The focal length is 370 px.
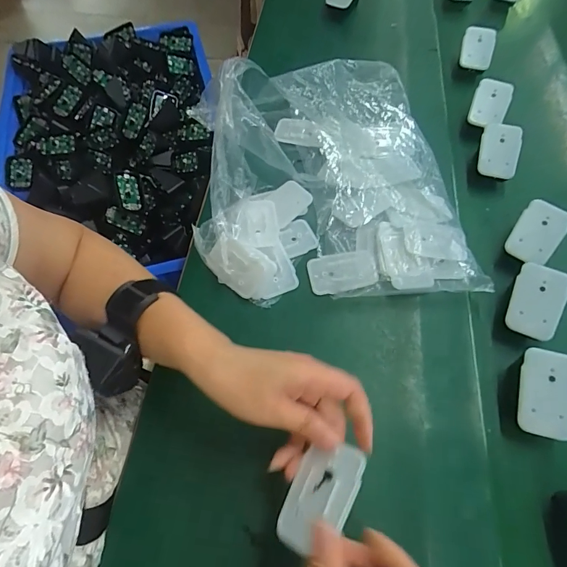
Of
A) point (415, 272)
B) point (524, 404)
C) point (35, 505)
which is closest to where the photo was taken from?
point (35, 505)

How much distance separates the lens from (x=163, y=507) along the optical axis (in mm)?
325

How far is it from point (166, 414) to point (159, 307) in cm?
11.1

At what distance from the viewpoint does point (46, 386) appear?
0.671ft

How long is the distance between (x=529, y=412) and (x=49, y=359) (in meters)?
0.350

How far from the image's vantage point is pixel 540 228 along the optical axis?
0.376 m

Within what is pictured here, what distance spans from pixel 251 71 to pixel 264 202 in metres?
0.136

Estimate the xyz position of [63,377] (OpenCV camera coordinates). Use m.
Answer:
(-0.127, 0.054, 0.215)

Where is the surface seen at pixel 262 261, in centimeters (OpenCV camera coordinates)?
(-2.1, -2.2, 36.9)

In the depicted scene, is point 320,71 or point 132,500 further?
point 320,71

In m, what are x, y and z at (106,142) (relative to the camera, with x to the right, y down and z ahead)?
(-0.309, -0.247, 0.652)

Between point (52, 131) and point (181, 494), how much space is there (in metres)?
0.645

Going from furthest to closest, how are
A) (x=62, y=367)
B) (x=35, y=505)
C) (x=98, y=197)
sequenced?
(x=98, y=197) → (x=62, y=367) → (x=35, y=505)

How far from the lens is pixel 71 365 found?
0.222 m

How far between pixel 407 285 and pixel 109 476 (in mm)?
311

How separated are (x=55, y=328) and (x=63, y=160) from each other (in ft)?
1.730

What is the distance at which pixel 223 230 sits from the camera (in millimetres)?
379

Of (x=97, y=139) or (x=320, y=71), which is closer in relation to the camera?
(x=320, y=71)

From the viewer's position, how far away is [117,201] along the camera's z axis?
0.613 meters

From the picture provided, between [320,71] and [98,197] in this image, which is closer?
[320,71]

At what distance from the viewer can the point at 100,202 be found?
61.9cm

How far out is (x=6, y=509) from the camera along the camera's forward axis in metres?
0.175

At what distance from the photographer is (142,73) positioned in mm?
714
